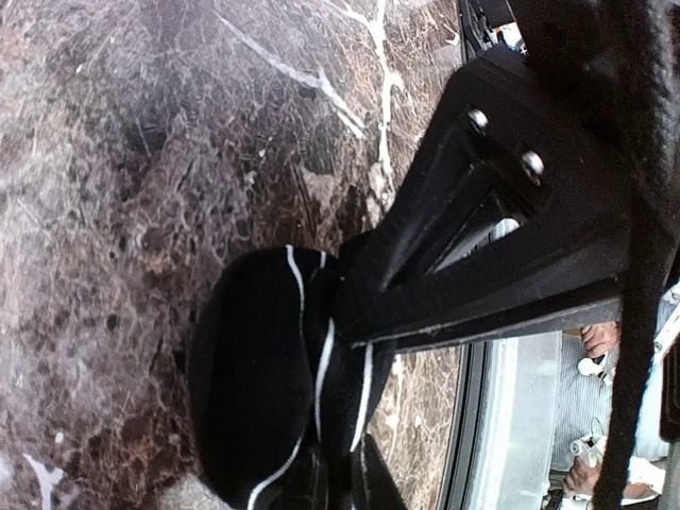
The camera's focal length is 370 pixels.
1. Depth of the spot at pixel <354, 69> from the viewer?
Somewhere near 13.9 cm.
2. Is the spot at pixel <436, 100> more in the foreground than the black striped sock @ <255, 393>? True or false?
false
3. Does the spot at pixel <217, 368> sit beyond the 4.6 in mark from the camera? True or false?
false
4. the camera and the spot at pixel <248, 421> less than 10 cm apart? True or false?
true
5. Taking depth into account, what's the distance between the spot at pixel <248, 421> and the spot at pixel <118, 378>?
The distance is about 3.1 cm.
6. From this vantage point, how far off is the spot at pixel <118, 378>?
Roughly 6.1 cm from the viewpoint.
